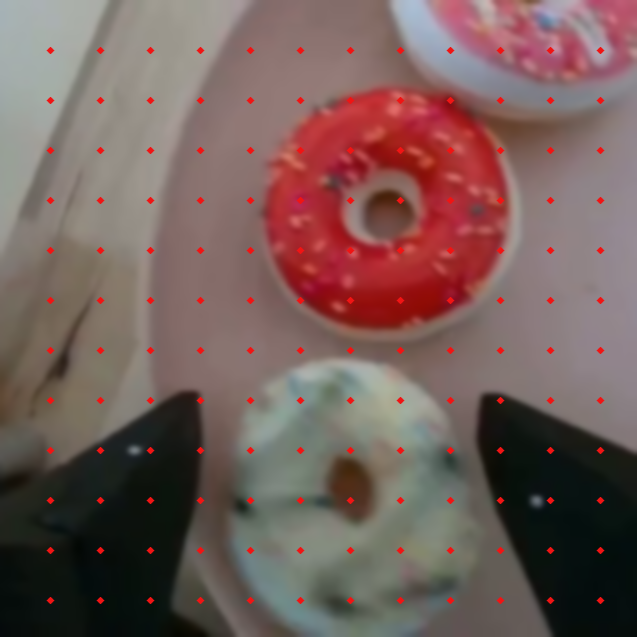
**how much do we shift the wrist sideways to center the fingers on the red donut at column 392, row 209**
0.9cm to the right

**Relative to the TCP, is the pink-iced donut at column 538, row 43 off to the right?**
yes

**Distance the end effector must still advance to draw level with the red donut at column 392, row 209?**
around 1.2cm

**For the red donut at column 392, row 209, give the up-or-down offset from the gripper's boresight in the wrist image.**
3.9cm up

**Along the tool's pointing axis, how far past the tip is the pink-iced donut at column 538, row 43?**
around 1.4cm

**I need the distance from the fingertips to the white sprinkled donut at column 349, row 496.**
around 1.5cm

